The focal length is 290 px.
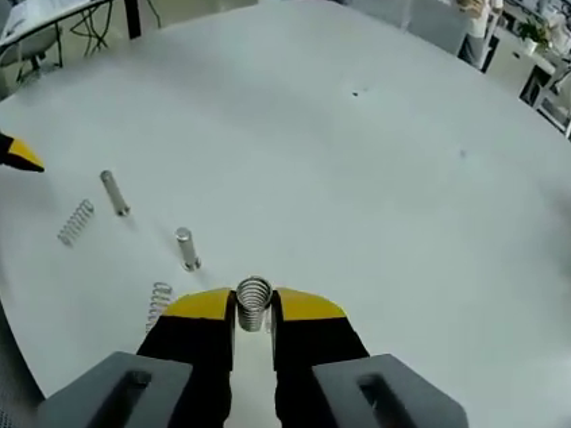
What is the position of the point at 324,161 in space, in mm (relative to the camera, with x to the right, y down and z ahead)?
(50, -65, 355)

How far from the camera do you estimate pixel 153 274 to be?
0.779 feet

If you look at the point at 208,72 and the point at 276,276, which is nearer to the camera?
the point at 276,276

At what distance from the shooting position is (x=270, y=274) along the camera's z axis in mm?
260

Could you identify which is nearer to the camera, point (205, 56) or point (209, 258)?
point (209, 258)

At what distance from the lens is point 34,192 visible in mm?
251

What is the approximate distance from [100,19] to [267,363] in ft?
12.160

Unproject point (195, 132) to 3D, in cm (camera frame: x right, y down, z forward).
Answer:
(-11.8, -10.5, 35.0)

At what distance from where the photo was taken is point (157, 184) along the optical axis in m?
0.295

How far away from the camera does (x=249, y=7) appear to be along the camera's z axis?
708mm

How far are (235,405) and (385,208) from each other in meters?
0.258

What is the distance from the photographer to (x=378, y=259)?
28.6 centimetres

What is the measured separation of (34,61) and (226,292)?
2.533 meters

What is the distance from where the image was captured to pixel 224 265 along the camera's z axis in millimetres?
257

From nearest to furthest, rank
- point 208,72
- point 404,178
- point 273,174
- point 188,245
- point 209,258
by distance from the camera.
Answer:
1. point 188,245
2. point 209,258
3. point 273,174
4. point 404,178
5. point 208,72

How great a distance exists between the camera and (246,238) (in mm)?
277

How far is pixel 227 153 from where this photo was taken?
338 mm

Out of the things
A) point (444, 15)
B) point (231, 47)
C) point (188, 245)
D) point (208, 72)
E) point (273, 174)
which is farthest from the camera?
point (444, 15)

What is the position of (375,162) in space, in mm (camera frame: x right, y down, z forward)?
(123, -65, 369)

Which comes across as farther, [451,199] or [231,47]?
[231,47]

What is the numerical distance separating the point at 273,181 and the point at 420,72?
53.7 centimetres

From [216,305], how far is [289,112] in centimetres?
35.9

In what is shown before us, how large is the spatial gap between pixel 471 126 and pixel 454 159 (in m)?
0.162
